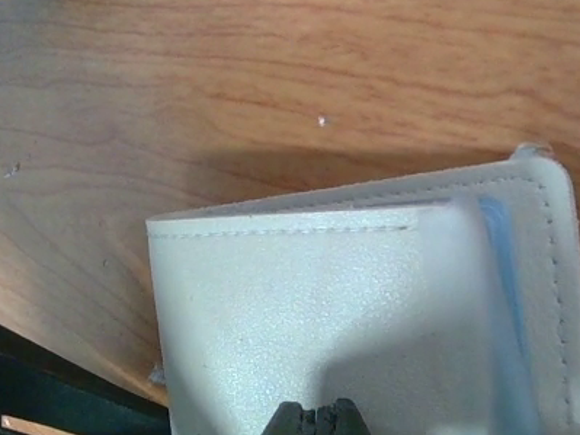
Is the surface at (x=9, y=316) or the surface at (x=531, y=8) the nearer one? The surface at (x=531, y=8)
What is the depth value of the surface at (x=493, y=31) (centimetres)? Approximately 8.6 centimetres
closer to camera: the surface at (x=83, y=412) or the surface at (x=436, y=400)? The surface at (x=436, y=400)
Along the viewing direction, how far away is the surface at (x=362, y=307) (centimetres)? Approximately 8.9 centimetres
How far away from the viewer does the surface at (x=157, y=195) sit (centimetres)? Approximately 13.9 centimetres
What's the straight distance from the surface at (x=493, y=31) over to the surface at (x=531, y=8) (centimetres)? Approximately 0.6 centimetres
